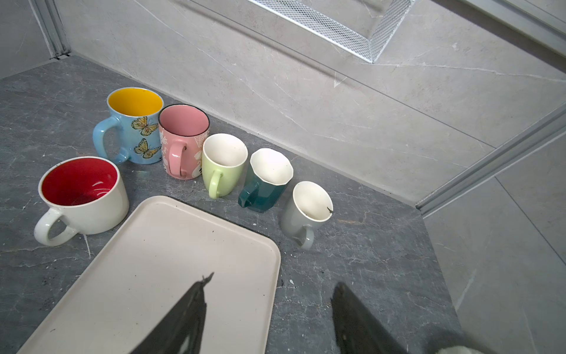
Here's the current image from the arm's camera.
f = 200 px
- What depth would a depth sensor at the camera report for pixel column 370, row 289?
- 41.3cm or so.
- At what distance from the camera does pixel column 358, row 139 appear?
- Close to 55.8cm.
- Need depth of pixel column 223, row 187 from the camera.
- It's about 38.2cm away.
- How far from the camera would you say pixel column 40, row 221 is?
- It's about 24.3cm away.
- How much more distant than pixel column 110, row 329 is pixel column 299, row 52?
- 21.0cm, approximately.
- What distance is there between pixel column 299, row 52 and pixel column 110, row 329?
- I get 56.6cm.
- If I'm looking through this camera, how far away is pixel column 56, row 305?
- Roughly 25.2cm.
